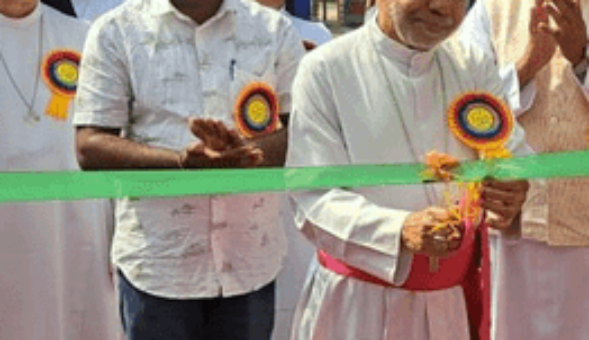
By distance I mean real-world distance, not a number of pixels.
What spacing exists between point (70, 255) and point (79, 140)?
96 cm

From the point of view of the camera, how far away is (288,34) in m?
3.39

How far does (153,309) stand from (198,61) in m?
0.69

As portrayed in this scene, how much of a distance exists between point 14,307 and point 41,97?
2.32 feet

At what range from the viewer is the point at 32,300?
3932 mm

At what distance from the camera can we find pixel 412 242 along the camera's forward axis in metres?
2.68

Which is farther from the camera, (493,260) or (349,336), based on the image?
(493,260)

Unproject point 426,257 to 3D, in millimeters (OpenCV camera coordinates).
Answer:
(328, 218, 2914)

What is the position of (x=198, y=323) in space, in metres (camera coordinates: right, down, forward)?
(-0.27, 0.42, 3.25)

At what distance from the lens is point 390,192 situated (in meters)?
3.00

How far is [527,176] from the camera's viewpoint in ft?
9.80

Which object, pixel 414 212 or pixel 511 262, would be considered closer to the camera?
pixel 414 212

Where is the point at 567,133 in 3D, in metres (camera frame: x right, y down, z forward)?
(0.82, -0.11, 3.49)

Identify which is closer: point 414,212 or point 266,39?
point 414,212

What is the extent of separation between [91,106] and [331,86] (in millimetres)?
687

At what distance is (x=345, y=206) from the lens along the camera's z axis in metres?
2.81

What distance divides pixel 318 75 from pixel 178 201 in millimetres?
545

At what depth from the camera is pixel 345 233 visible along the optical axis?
9.18 ft

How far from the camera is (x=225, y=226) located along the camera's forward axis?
3.18 m

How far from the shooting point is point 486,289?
3.11 meters

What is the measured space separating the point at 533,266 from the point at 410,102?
0.83 meters
